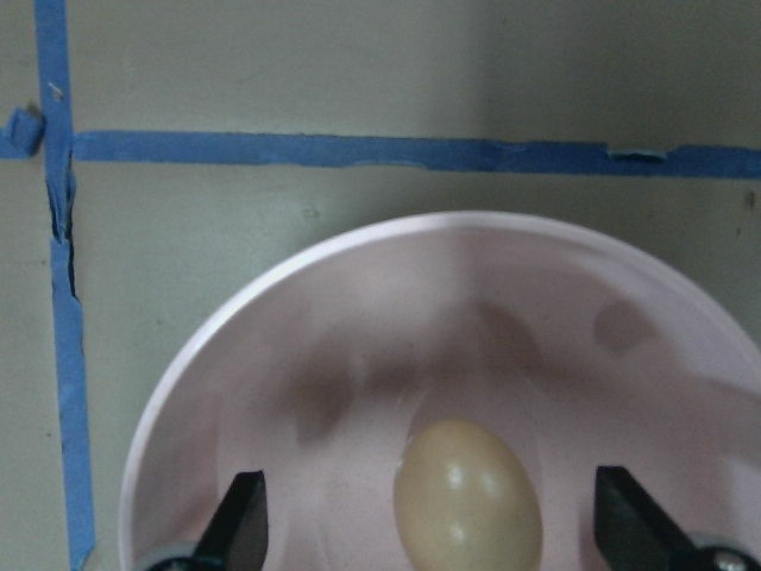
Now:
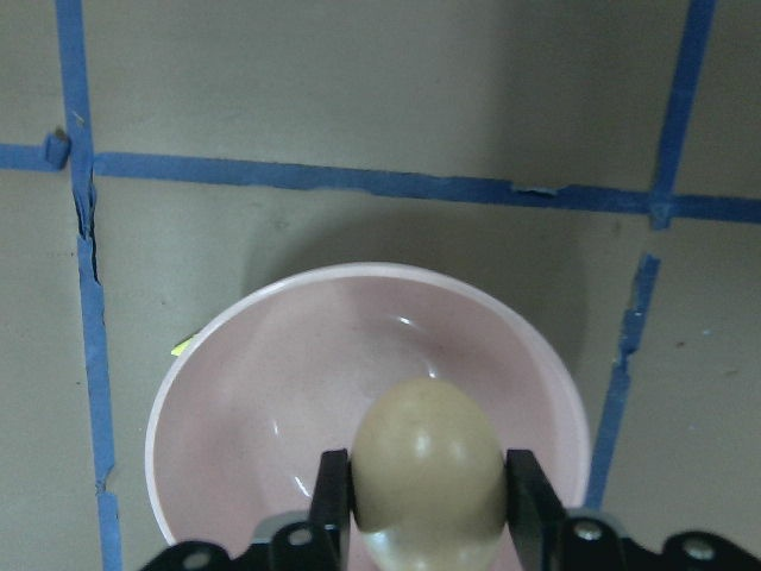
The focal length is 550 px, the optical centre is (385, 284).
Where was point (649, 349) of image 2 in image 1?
out of view
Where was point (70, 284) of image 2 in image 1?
[41, 303]
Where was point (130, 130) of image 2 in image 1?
[119, 99]
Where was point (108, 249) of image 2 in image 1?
[90, 254]
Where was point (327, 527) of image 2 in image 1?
on the gripper
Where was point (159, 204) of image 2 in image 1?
[155, 192]
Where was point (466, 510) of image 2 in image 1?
out of view
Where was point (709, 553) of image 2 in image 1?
on the gripper
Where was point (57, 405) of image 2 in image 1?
[21, 465]
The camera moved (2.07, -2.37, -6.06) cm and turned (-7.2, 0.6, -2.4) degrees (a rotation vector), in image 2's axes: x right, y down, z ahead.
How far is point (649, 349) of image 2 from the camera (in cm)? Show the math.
In image 1: out of view, so can't triangulate
Depth ≈ 26.4 cm
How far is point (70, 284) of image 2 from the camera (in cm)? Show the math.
In image 1: (41, 303)
Lens distortion: small
Without the rotation = (41, 303) rotated by (7.2, -0.6, 2.4) degrees = (32, 219)
Shift in y = 219 - 284 = -65 px
Pixels from centre = 219 - 284 = -65 px
Depth = (focal length · move down - pixels from centre · move ahead) / shift = (550 · (-2.37) - (-65) · (-6.06)) / (-65) = (-1303.5 - 393.9) / (-65) = -1697.4 / (-65) = 26.1 cm
